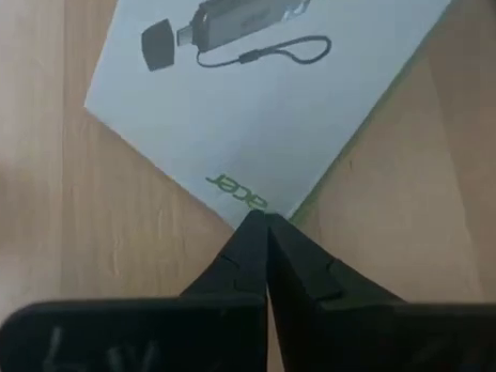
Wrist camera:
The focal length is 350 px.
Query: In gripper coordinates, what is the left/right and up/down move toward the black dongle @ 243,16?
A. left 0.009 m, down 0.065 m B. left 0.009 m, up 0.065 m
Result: B
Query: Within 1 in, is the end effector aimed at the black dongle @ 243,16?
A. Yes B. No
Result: B
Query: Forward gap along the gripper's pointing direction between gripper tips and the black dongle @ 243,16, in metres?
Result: 0.018 m.
